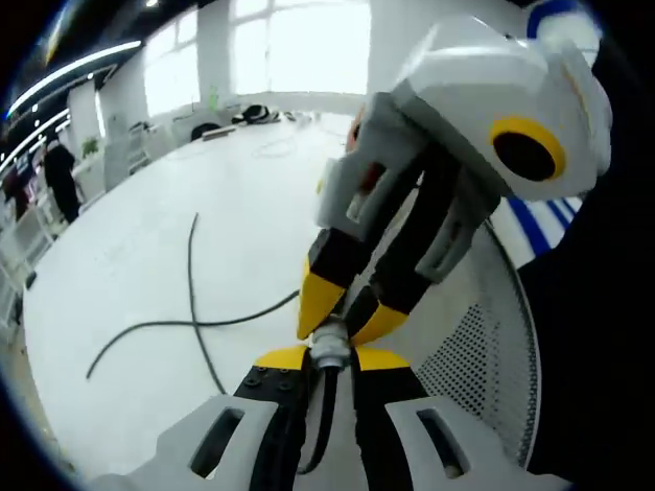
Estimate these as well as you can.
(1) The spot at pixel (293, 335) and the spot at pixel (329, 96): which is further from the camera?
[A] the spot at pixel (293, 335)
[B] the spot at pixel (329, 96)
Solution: [B]
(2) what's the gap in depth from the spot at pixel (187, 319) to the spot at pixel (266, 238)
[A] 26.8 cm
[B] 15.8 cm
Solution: [B]
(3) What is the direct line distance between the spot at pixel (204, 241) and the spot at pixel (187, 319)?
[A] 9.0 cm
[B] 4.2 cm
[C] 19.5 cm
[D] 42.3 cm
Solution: [C]
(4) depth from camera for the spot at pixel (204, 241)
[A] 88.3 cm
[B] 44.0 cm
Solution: [B]
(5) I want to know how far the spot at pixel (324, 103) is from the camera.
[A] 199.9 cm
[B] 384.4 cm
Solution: [A]
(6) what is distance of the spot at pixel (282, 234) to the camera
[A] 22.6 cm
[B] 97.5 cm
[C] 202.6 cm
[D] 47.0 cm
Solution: [D]
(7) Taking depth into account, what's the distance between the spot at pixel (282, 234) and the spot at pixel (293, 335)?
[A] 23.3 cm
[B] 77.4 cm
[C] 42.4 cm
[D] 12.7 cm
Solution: [A]
